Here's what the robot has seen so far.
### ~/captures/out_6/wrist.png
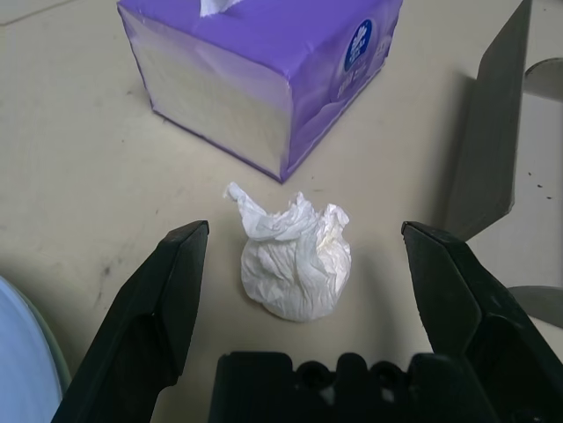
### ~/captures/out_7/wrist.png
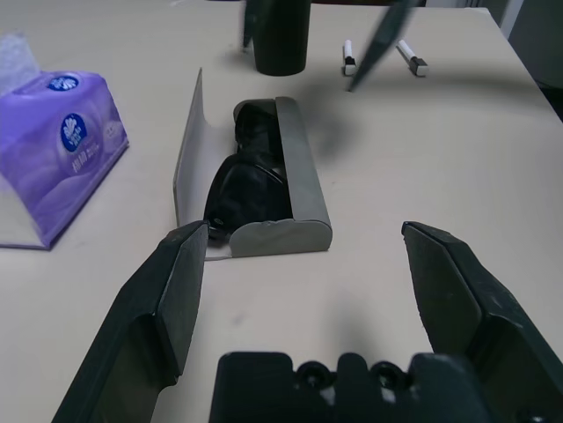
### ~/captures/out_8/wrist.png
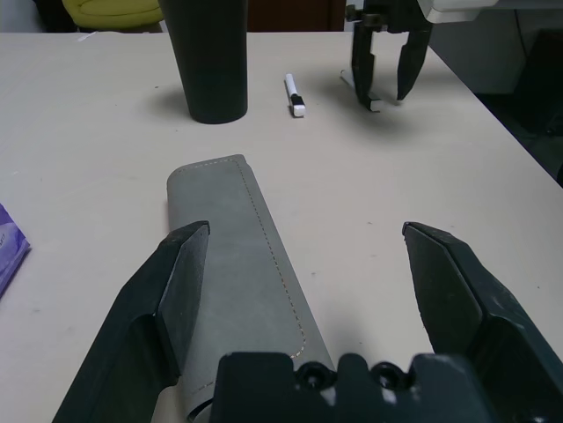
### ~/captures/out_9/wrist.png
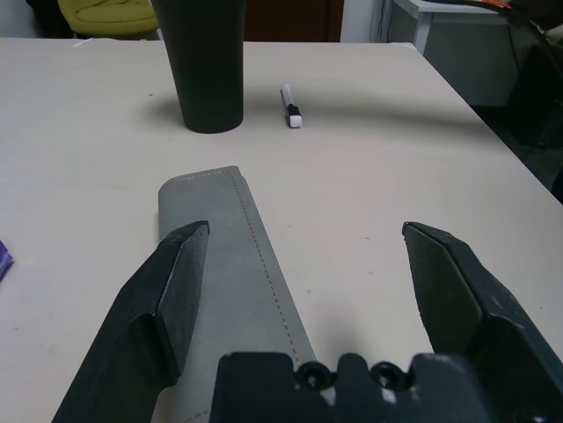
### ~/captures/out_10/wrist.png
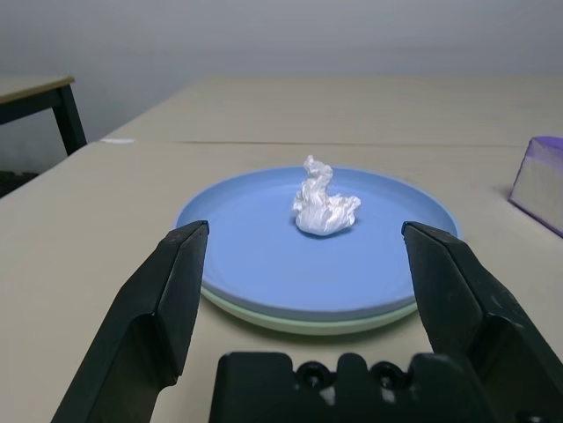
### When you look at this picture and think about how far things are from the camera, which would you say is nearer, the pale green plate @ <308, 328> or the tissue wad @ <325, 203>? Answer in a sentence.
It looks like the pale green plate is nearer.

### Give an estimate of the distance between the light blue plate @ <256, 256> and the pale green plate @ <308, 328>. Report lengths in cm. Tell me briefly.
Around 7.9 cm, point to point.

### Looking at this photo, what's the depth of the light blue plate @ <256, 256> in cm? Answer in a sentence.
Its depth is about 24.5 cm.

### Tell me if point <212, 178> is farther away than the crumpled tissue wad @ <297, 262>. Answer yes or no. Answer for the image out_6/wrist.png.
yes

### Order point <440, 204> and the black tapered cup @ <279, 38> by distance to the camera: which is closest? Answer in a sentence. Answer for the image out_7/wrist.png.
Point <440, 204> is in front.

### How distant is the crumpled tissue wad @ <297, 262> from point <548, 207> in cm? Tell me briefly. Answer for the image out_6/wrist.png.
Estimated: 13.6 cm.

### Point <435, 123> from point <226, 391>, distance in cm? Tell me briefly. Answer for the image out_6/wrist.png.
approx 19.4 cm

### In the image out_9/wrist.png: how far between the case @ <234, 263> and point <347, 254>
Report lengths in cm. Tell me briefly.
Roughly 7.5 cm in a straight line.

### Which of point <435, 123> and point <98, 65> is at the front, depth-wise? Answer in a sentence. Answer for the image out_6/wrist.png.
That's point <435, 123>.

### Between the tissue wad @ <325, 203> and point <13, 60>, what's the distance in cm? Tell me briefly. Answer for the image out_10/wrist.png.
177.7 cm

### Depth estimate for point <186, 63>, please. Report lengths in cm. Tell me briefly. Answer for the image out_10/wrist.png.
About 130.6 cm.

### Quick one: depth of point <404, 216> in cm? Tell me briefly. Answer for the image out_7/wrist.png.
About 21.9 cm.

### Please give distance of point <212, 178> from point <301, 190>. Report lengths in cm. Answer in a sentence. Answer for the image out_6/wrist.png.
I'd say 4.7 cm.

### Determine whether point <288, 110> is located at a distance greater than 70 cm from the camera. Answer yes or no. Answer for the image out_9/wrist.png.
no

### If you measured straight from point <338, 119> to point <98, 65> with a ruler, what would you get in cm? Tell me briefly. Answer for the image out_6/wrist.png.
~16.7 cm

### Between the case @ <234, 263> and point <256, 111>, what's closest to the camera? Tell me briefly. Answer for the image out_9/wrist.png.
Looks like the case @ <234, 263>.

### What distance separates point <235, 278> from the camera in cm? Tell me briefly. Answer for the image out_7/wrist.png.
About 18.9 cm.

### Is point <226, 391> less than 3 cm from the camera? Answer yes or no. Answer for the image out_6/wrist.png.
no

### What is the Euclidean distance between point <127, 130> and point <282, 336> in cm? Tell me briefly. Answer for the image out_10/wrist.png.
Somewhere around 49.9 cm.

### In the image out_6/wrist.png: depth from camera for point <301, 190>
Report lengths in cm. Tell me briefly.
About 17.7 cm.

